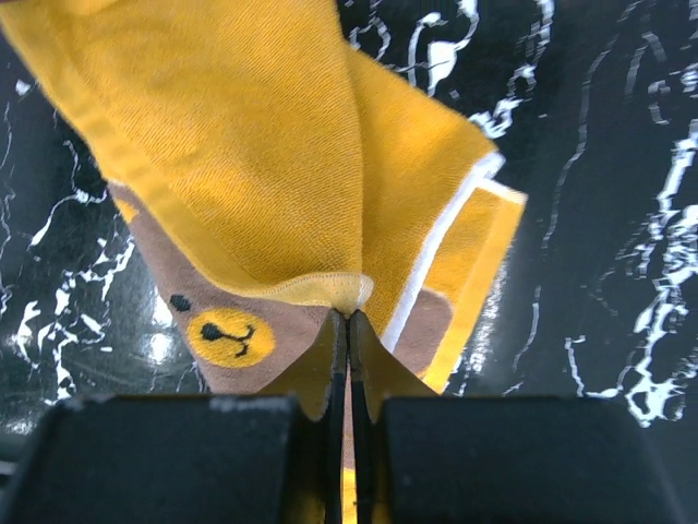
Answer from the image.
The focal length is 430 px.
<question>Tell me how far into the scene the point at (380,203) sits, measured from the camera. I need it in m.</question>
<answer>0.201 m</answer>
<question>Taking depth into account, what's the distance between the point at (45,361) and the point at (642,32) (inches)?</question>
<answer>14.6 in</answer>
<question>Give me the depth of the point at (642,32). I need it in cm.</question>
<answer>21.7 cm</answer>
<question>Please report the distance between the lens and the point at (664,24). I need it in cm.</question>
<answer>21.7 cm</answer>
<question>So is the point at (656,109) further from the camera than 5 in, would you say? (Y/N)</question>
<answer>Y</answer>
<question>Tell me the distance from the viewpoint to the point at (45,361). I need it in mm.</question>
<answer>242 mm</answer>
